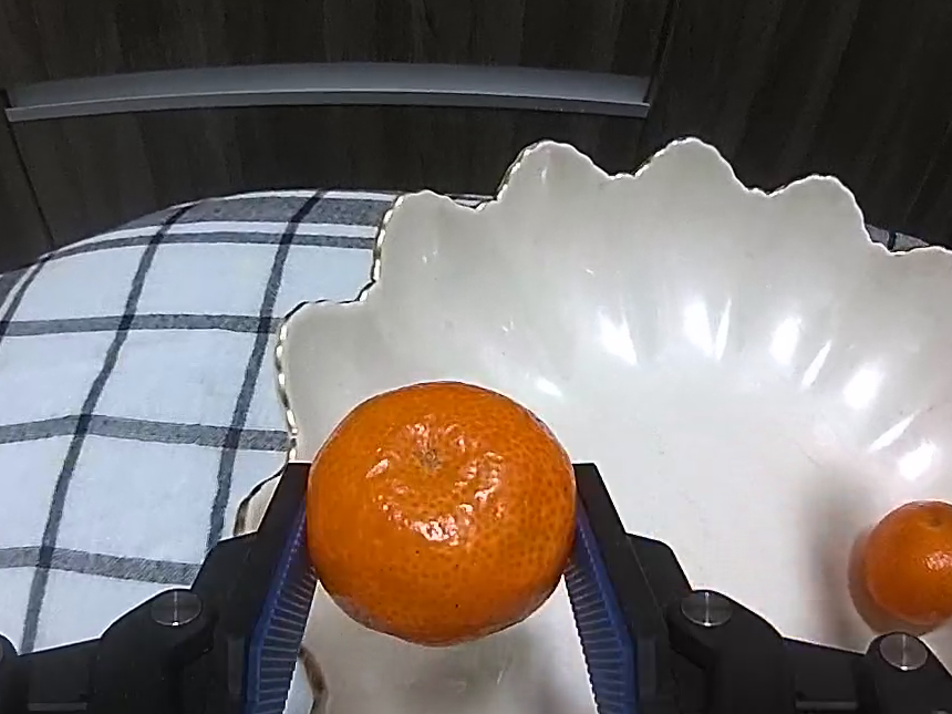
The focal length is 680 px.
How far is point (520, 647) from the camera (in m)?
0.184
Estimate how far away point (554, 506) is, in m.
0.097
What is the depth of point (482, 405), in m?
0.106
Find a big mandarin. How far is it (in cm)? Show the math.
Position in the image: (437, 492)
Endpoints: (307, 513), (573, 513)
Apparent size = 573 − 307 = 266 px
Physical size ≈ 4.0 cm
Depth = focal length × physical size ÷ apparent size = 680 × 4.0 ÷ 266 = 10.2 cm
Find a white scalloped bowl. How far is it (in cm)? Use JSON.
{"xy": [764, 376], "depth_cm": 25.4}
